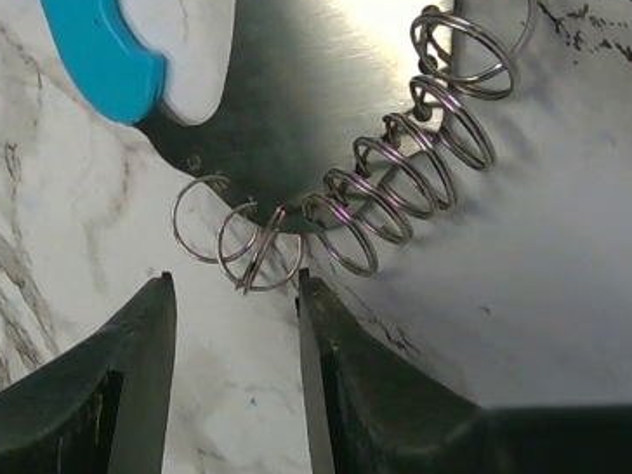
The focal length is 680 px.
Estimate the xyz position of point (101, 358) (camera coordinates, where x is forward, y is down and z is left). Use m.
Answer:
(0.098, 0.018, 0.031)

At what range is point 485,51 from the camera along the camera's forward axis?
133mm

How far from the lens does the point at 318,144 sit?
0.520 ft

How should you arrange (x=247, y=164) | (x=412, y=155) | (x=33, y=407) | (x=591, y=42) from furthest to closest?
(x=247, y=164) → (x=412, y=155) → (x=591, y=42) → (x=33, y=407)

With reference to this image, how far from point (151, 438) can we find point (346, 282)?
0.07 m

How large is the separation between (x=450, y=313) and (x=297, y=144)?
52 millimetres

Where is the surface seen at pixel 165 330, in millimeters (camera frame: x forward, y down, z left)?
(130, 18, 29)

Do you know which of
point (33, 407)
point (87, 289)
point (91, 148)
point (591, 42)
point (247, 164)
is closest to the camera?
point (33, 407)

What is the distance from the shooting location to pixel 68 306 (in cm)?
23.5

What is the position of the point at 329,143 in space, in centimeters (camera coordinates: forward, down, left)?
(15.7, -2.2, -0.3)

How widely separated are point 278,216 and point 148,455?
0.239ft

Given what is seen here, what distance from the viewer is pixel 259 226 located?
177mm

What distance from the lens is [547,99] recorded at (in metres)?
0.13

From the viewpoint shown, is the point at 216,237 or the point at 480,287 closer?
the point at 480,287

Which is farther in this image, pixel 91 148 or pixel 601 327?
pixel 91 148

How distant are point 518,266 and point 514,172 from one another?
0.066 feet

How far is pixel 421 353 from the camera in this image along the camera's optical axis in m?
0.17

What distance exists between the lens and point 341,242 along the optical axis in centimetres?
16.6

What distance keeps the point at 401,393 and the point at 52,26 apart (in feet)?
0.50

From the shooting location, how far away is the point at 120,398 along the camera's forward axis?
0.09 m

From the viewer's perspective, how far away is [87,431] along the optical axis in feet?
0.25

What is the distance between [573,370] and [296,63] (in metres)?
0.09
